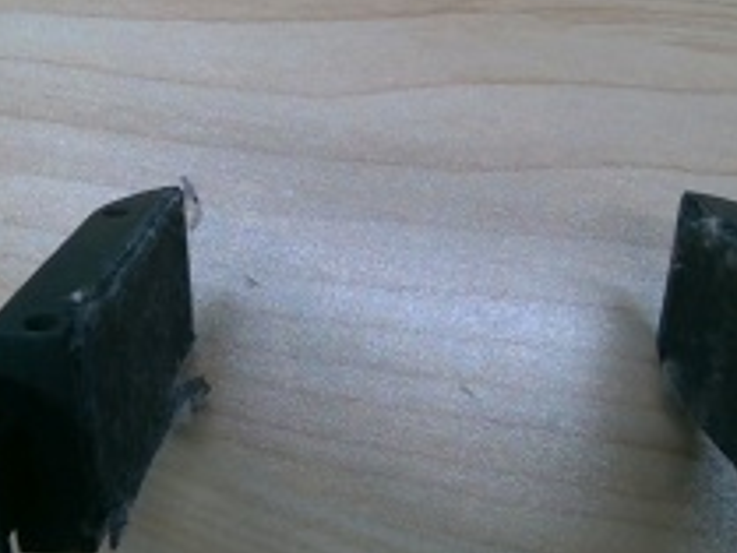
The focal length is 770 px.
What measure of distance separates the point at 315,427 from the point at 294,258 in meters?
0.025

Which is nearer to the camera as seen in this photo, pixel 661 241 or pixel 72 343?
pixel 72 343

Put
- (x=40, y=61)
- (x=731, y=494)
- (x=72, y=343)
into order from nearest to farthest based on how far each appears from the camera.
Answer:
(x=72, y=343) → (x=731, y=494) → (x=40, y=61)

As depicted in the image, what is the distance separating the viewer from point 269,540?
0.098 metres

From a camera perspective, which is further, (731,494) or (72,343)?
(731,494)

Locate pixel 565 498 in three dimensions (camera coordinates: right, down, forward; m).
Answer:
(0.025, 0.028, 0.101)

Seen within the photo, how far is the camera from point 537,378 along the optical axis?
0.107 metres

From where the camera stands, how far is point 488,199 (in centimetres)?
11.7

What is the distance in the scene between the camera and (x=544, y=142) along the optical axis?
4.79 inches

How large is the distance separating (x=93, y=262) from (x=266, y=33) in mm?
69

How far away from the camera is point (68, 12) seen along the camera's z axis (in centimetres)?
13.1

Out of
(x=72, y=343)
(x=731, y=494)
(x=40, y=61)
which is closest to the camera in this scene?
(x=72, y=343)

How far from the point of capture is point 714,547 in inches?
3.88

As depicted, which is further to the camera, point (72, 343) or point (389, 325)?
point (389, 325)

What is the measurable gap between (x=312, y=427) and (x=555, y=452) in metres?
0.032

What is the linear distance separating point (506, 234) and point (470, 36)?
1.50 inches

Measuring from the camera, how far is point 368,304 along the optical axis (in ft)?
0.363

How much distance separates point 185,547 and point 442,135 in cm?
7.0

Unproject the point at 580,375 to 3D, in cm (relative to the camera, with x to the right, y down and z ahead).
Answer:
(2.9, 1.3, 10.7)

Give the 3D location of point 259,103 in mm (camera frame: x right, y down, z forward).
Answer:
(-18, -28, 124)

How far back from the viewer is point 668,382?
10.7cm

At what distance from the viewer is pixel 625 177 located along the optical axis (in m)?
0.119
